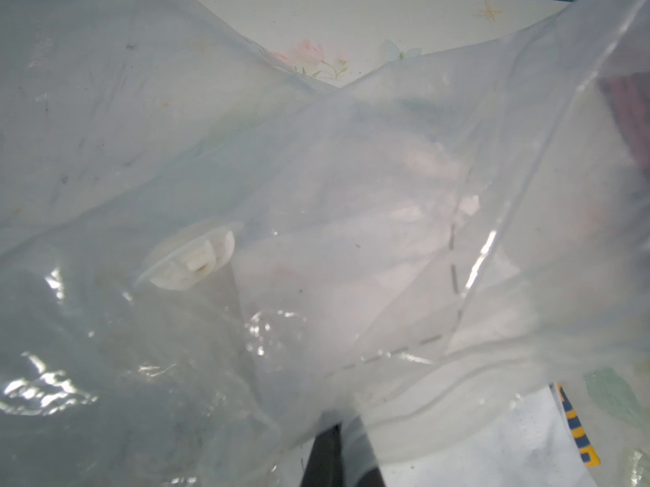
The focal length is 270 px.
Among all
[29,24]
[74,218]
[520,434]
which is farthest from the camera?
[29,24]

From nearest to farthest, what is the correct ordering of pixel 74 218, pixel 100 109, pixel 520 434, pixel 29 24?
pixel 520 434 → pixel 74 218 → pixel 100 109 → pixel 29 24

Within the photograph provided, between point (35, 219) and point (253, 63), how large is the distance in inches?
7.82

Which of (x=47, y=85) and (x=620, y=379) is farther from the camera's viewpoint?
(x=47, y=85)

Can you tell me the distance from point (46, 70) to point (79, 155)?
87 millimetres

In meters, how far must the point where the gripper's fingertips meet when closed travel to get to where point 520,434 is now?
0.142

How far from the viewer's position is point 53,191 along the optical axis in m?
0.201

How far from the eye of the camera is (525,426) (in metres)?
0.159

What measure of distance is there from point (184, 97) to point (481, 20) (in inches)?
13.00

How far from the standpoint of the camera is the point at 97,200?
0.200m

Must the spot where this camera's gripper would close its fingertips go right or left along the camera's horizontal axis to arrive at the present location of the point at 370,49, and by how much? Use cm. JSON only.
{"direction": "right", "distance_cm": 4.1}

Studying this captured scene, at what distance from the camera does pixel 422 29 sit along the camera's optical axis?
0.296m

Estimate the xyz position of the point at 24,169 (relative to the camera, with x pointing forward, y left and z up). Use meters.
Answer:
(0.205, 0.210, 0.049)

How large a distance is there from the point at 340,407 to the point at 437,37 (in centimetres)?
34.6

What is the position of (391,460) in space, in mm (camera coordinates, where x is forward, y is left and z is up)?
(149, -38, -115)

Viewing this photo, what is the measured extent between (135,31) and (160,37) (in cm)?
2.2

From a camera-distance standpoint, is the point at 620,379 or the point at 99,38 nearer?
the point at 620,379

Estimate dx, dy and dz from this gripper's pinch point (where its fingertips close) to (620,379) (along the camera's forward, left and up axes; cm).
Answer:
(8.2, -20.2, -3.6)

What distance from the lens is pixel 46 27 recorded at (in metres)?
0.253

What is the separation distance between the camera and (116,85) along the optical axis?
238mm

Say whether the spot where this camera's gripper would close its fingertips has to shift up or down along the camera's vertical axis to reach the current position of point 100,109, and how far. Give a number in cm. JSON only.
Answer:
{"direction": "up", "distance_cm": 15.2}

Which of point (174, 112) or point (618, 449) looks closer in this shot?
point (618, 449)

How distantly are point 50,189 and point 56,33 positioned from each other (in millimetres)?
147

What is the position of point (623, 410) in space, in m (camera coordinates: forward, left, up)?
(0.168, -0.202, -0.105)

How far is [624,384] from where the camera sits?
175 millimetres

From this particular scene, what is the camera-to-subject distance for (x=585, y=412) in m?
0.166

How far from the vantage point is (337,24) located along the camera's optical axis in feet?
0.940
